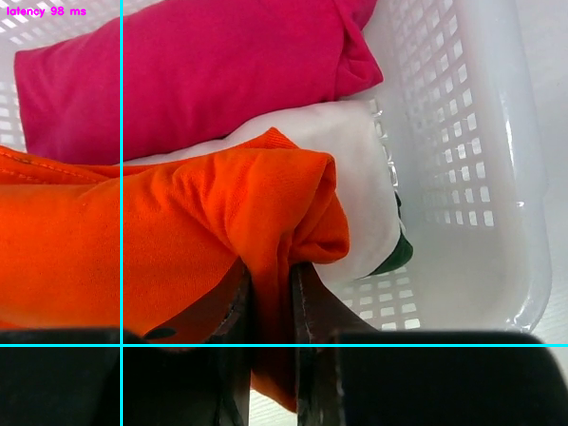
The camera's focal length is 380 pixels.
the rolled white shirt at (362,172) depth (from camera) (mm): 202
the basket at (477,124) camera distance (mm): 148
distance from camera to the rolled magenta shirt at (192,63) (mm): 219
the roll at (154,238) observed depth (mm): 139
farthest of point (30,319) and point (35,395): point (30,319)
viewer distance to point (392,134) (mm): 235
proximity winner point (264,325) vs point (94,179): point (264,325)
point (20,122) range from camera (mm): 276
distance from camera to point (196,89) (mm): 223
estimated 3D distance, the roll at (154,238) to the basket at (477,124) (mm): 136
